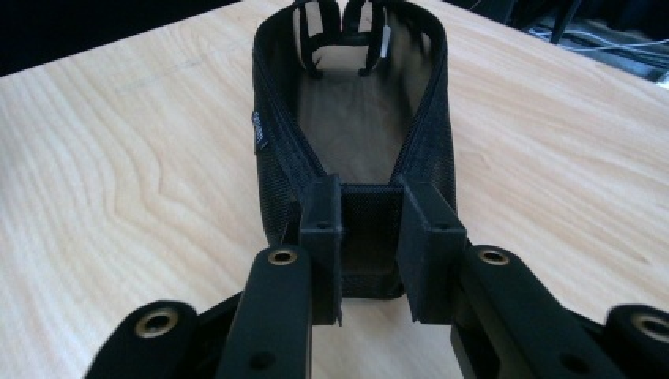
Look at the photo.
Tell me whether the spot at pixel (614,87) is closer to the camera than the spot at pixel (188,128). no
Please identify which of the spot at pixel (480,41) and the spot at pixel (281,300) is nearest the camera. spot at pixel (281,300)
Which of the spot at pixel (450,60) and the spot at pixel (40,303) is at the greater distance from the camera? spot at pixel (450,60)
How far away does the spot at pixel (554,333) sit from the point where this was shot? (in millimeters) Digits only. 53
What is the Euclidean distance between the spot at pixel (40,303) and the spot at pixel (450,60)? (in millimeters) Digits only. 329
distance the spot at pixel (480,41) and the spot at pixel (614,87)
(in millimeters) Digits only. 118
